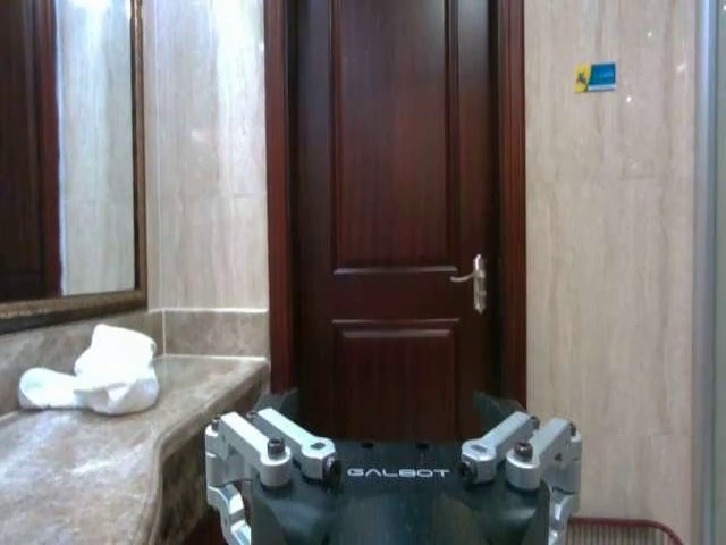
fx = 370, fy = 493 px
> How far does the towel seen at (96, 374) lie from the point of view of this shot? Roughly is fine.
roughly 75cm
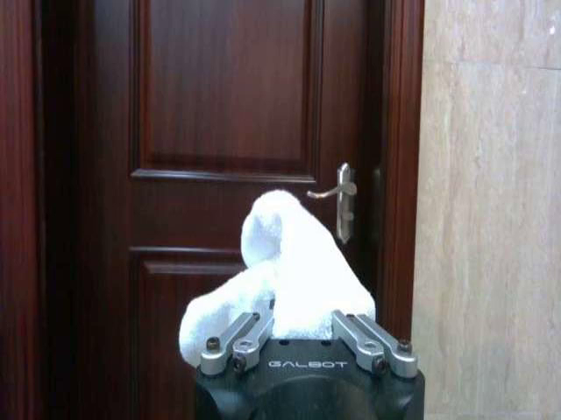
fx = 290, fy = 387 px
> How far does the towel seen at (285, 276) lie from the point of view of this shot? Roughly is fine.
roughly 18cm
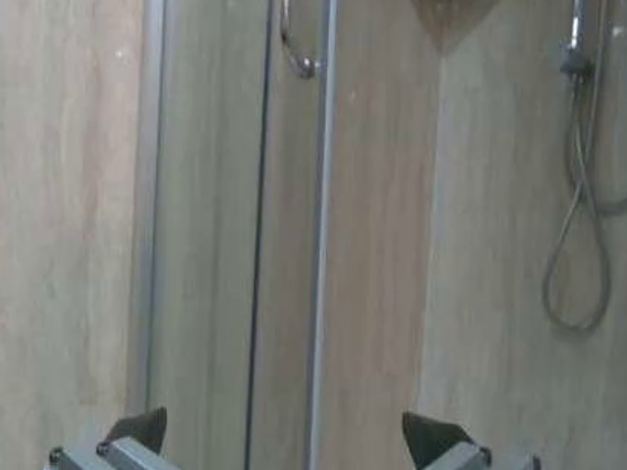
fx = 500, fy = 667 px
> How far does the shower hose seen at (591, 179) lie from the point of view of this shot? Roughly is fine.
roughly 116cm
